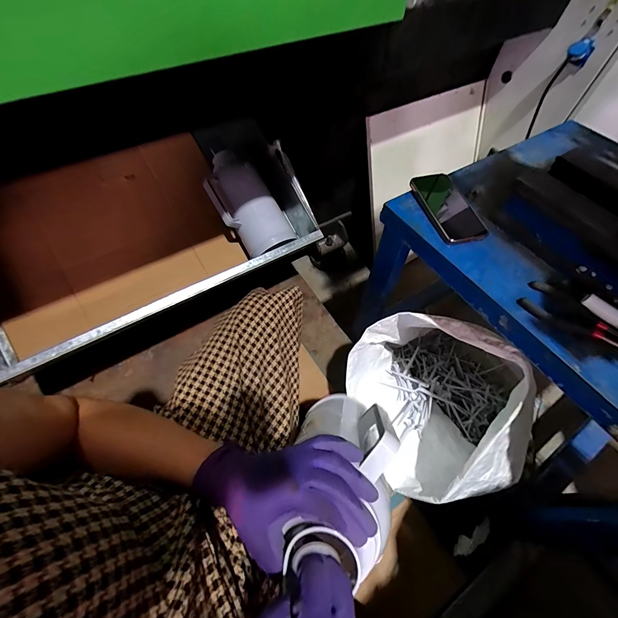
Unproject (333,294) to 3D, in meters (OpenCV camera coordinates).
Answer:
(0.099, -0.060, 1.230)

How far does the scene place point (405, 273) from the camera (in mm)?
1303

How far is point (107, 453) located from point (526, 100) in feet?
4.85

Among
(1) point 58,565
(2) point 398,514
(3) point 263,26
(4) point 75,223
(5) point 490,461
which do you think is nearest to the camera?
(1) point 58,565

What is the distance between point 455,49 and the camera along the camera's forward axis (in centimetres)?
77.1

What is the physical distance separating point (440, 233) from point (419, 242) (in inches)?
1.44

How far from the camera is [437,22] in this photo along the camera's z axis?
2.205 ft

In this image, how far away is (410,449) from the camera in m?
0.71

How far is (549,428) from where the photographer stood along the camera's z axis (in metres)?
1.00

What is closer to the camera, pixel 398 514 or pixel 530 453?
pixel 398 514

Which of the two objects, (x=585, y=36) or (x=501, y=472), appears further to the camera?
(x=585, y=36)

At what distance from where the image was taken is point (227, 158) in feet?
2.92

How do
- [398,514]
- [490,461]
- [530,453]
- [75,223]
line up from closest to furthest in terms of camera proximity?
[490,461] → [398,514] → [75,223] → [530,453]

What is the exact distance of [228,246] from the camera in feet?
3.11

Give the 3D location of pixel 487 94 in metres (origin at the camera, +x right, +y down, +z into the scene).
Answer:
(0.651, -0.784, 1.116)

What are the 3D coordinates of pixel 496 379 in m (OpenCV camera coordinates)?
(0.563, 0.210, 0.915)

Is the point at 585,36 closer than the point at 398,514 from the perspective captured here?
No

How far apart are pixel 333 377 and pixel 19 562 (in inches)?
30.56

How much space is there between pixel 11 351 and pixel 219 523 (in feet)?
2.54

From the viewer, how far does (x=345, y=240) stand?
129.0 cm

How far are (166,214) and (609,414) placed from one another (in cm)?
107.9

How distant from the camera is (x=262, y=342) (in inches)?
20.40

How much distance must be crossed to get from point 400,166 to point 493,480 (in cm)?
99.8
